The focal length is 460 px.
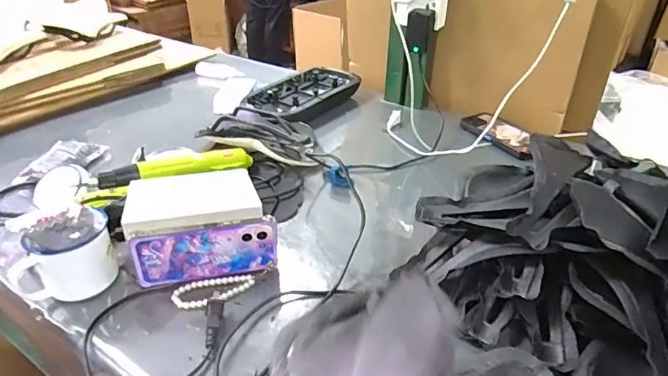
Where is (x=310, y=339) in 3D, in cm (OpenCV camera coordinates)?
(-1.6, 10.5, 32.2)

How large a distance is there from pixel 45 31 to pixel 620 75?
229.4cm

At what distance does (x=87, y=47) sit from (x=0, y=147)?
13.89 inches

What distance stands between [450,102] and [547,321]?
62.0 cm

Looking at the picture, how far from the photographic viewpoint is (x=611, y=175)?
1.764 ft

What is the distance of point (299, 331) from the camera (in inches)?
12.92

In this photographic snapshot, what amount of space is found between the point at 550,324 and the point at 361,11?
2.591ft

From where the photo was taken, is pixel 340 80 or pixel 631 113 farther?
pixel 631 113

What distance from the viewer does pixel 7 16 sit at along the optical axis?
1.246 metres

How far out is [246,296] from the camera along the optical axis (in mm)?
559

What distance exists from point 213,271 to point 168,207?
0.096 metres

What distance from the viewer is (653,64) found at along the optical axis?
2227 mm

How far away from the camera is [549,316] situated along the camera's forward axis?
1.677 ft

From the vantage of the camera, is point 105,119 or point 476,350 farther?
point 105,119

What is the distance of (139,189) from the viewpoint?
581 mm

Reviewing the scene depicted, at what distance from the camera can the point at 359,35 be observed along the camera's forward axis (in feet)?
3.536

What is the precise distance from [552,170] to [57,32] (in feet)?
3.820

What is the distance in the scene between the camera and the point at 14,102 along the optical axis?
918mm

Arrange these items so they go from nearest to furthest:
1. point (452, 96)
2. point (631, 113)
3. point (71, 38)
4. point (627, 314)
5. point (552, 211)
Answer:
1. point (627, 314)
2. point (552, 211)
3. point (452, 96)
4. point (71, 38)
5. point (631, 113)

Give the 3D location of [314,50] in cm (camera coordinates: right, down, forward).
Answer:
(-9.0, -63.6, 215.4)

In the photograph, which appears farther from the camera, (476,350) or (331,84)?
(331,84)

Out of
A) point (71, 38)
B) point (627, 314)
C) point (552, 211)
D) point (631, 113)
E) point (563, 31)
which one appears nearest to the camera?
point (627, 314)

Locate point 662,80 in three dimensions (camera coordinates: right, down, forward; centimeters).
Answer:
(149.9, -48.9, 211.7)
